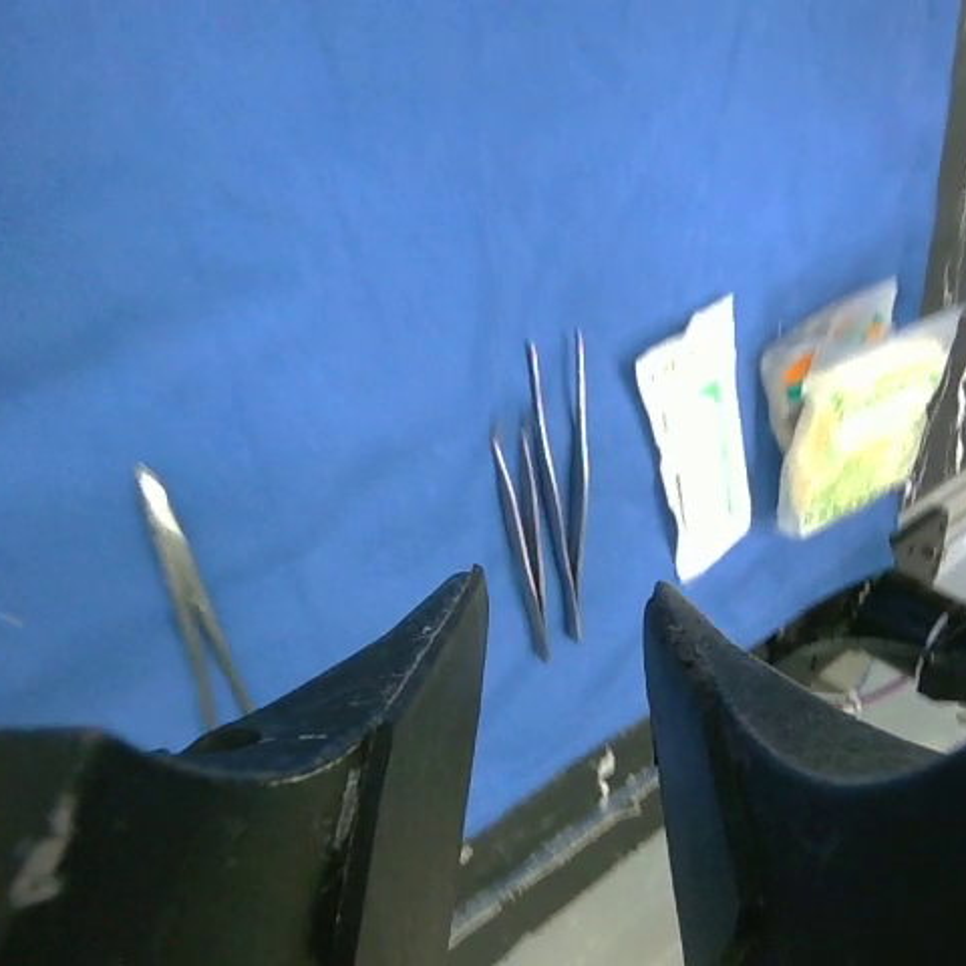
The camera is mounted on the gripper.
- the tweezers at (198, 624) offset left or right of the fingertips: Left by 4.4 inches
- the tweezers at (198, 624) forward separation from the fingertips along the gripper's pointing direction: 1.5 inches
